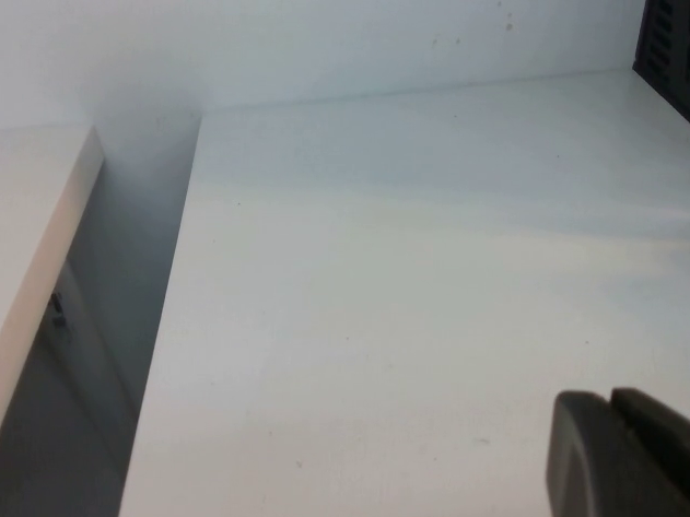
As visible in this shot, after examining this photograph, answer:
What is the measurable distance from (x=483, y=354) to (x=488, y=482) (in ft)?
0.239

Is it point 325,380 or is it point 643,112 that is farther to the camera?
point 643,112

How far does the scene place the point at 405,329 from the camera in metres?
0.347

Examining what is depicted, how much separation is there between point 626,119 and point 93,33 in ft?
1.379

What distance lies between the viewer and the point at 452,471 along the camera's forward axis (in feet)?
0.911

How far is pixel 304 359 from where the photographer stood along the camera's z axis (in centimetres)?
33.5

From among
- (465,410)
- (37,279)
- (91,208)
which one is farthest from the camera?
(91,208)

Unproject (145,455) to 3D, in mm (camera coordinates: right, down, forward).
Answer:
(-89, 88, 294)

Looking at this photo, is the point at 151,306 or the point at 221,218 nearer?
the point at 221,218

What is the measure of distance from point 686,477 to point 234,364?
0.271 metres

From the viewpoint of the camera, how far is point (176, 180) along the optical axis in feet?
2.013

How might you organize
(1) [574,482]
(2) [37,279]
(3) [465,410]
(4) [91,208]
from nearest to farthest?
(1) [574,482], (3) [465,410], (2) [37,279], (4) [91,208]

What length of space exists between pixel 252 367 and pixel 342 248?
0.108m

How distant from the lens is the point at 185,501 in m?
0.274

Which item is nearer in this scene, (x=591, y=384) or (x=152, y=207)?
(x=591, y=384)

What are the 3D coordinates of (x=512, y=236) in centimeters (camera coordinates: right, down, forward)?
(10.3, -1.3, 40.7)

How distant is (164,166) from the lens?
1.981 ft

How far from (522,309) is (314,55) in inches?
12.01

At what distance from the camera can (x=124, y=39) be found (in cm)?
53.1

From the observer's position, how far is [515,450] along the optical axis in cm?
28.4

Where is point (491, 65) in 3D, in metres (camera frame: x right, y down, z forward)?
(0.126, -0.166, 0.573)

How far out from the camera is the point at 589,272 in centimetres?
37.6

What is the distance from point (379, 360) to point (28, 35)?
397mm
